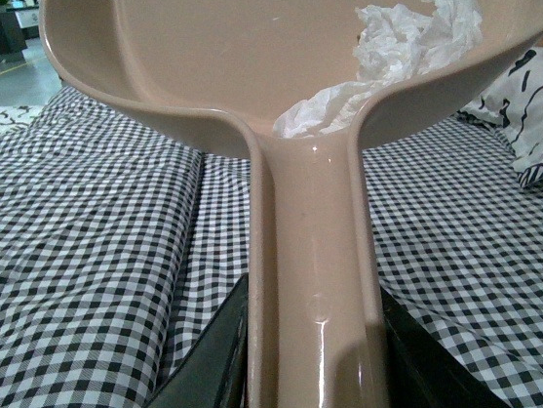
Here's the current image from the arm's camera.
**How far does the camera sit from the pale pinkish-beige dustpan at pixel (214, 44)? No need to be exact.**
0.19 meters

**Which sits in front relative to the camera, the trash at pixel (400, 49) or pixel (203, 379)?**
pixel (203, 379)

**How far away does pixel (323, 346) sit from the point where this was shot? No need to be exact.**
0.08 meters

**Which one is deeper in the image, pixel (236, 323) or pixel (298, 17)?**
pixel (298, 17)

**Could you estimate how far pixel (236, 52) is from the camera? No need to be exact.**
0.19 meters

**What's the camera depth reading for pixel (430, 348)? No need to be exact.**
0.07 meters

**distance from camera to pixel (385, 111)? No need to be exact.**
0.10 meters

